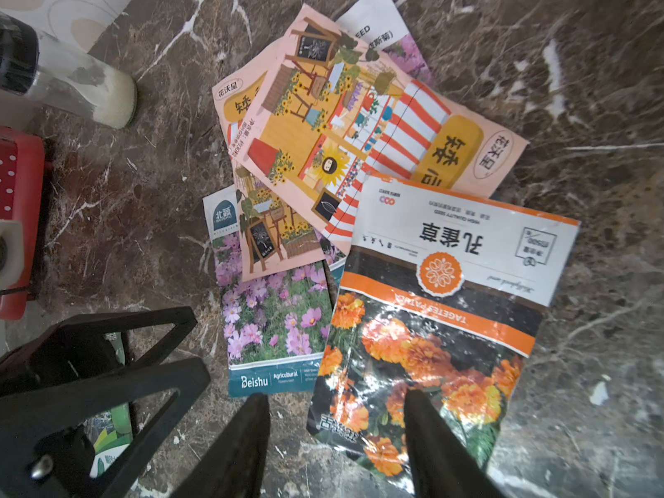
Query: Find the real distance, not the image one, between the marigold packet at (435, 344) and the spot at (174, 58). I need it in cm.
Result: about 36.6 cm
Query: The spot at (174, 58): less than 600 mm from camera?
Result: yes
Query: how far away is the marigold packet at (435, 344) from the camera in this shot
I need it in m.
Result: about 0.167 m
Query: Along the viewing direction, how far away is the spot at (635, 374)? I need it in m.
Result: about 0.130 m
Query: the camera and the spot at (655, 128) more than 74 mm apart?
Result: yes
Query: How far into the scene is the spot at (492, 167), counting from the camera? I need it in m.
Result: about 0.153 m
